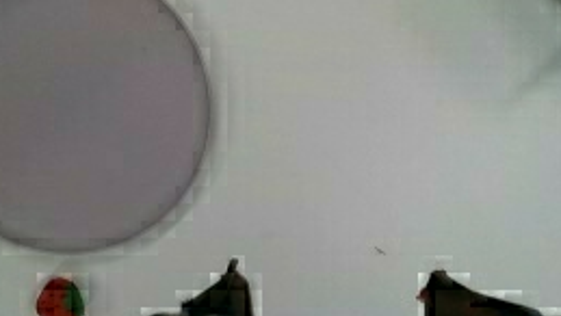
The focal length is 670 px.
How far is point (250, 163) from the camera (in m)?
0.545
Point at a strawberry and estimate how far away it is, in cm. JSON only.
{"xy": [61, 301], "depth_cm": 54.4}
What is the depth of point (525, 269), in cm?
55.3
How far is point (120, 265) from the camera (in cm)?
54.7
